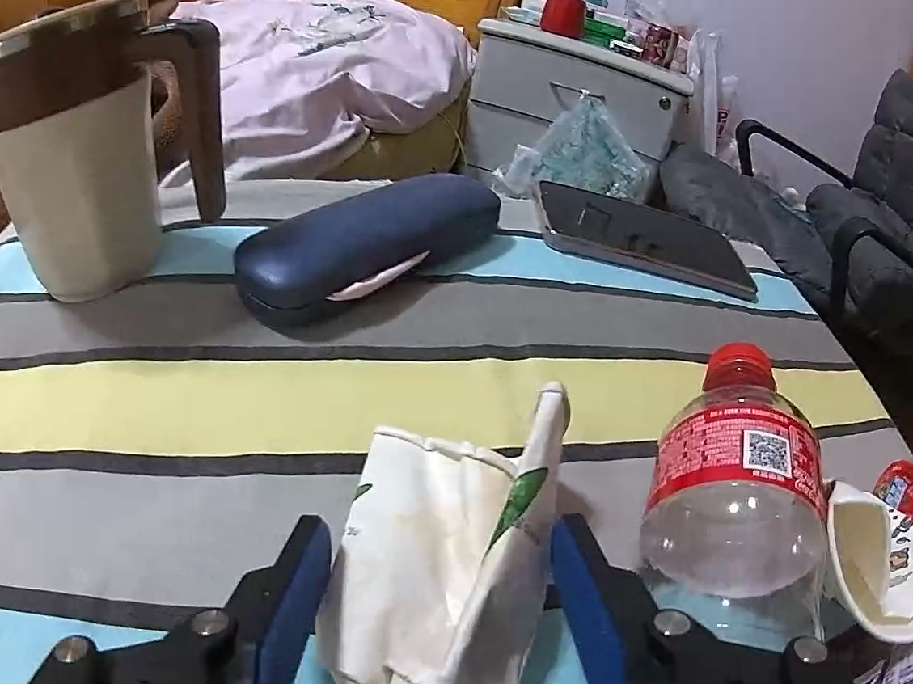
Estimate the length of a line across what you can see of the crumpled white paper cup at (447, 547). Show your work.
True size ≈ 5.0 cm
Edge pixels: (346, 519), (549, 575)
Size in pixels = sqrt((549 - 346)^2 + (575 - 519)^2) = 211 px
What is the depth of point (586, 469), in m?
0.172
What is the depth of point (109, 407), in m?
0.154
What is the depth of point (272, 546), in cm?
13.5
